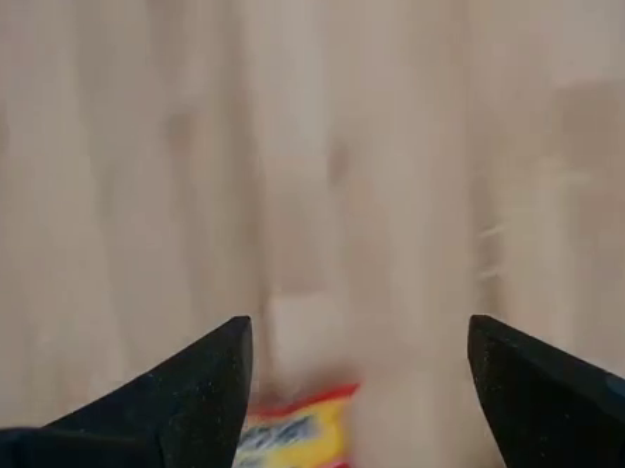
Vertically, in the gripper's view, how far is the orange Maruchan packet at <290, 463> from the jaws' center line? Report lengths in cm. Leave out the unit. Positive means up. -13.9
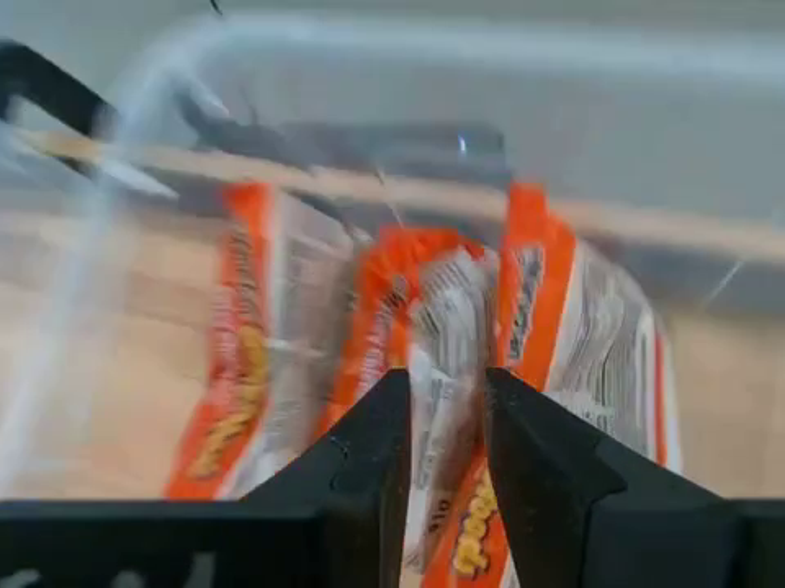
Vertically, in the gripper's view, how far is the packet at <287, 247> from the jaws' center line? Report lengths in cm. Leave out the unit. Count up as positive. 0.8
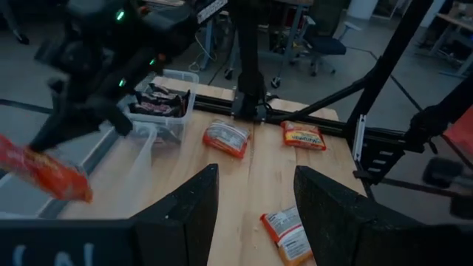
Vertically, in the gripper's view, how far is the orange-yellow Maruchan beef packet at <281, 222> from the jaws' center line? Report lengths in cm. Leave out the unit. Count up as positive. -29.3
